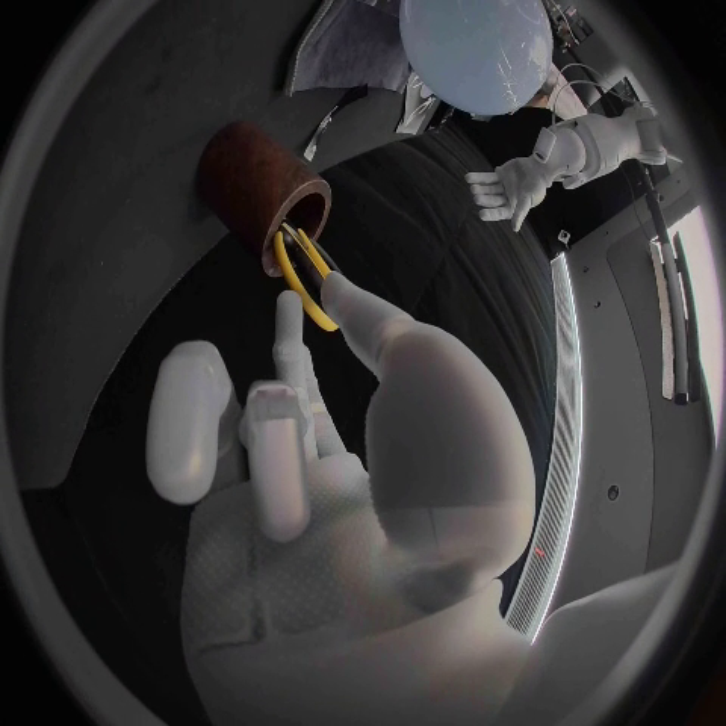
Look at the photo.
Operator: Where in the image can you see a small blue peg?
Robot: I can't see the small blue peg here.
Operator: Point to the cup.
Robot: 259,182
